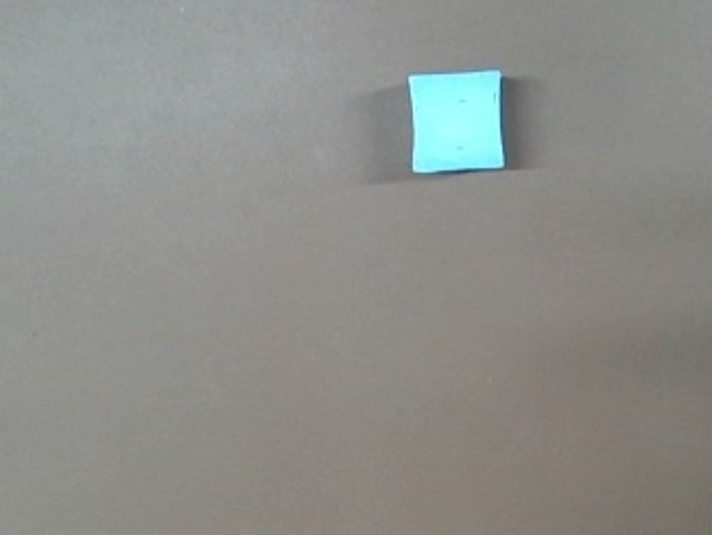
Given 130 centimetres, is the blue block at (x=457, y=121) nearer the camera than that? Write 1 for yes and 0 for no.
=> 1
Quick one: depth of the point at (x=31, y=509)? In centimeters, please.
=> Looks like 69.3 centimetres.
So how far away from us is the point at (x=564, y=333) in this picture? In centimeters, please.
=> Looks like 61.6 centimetres.
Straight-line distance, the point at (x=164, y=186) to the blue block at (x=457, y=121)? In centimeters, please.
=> Looks like 22.0 centimetres.
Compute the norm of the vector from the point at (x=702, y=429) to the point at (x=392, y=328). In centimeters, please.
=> That's roughly 24.5 centimetres.
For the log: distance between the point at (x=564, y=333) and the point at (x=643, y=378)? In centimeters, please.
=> Straight line: 6.9 centimetres.
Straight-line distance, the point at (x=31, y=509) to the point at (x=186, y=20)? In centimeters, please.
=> Around 40.6 centimetres.
